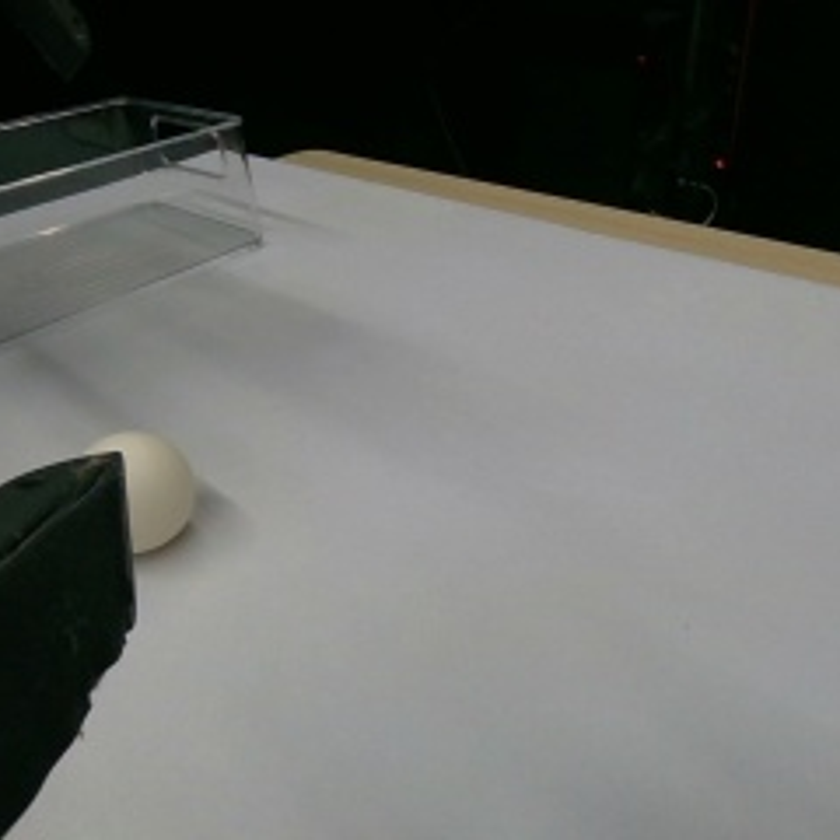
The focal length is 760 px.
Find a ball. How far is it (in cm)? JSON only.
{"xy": [145, 491], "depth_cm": 23.8}
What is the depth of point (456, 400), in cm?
31.9
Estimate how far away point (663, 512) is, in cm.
25.3
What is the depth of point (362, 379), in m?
0.340
